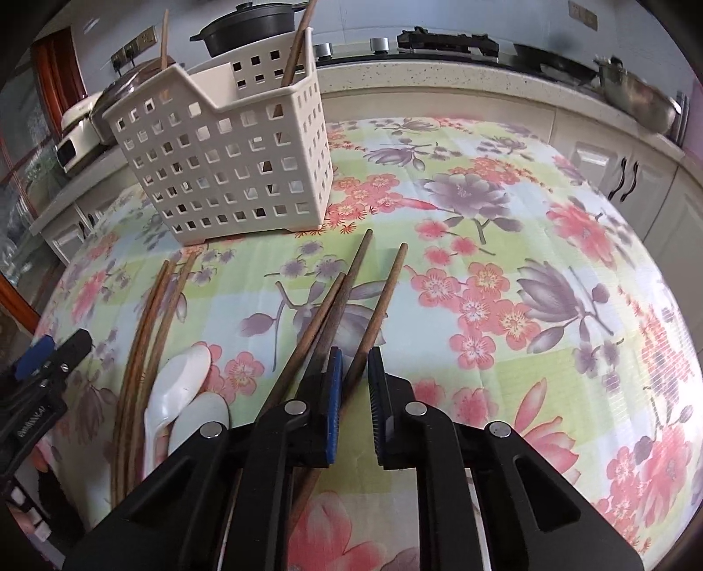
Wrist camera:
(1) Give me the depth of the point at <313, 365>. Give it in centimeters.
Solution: 14
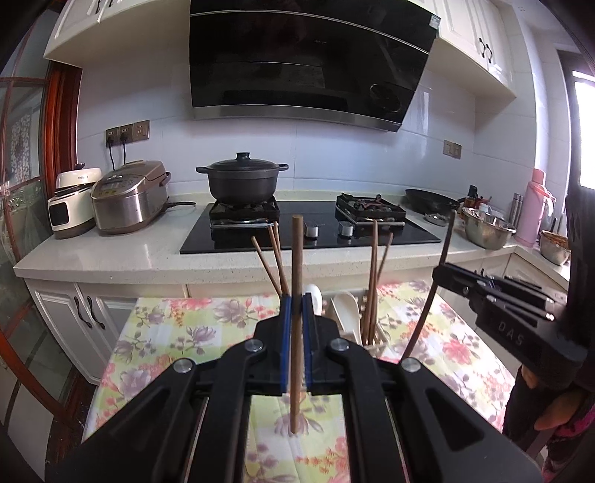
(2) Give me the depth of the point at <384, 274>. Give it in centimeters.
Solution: 59
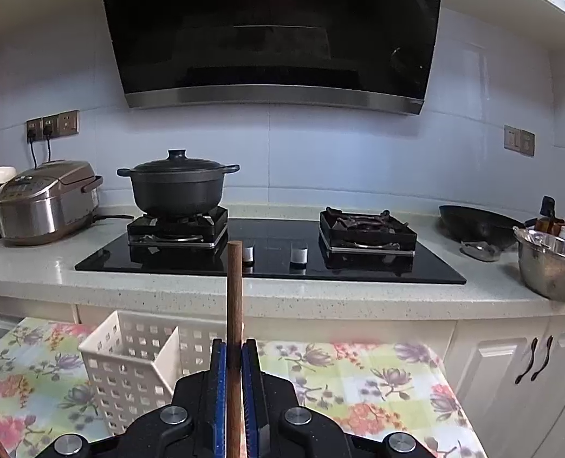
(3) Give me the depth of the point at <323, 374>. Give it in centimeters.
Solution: 47
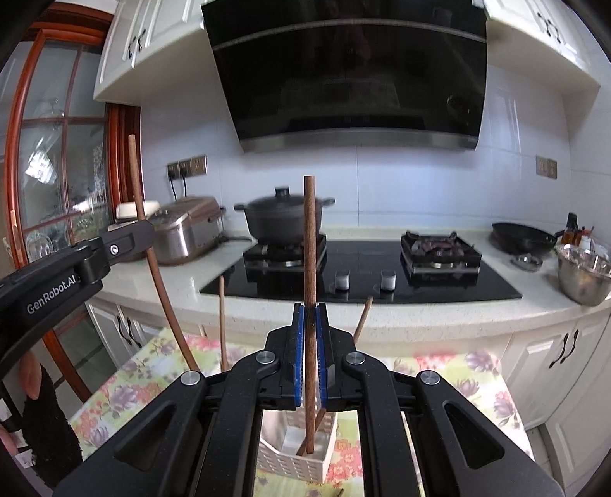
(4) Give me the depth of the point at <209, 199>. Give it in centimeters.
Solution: 88
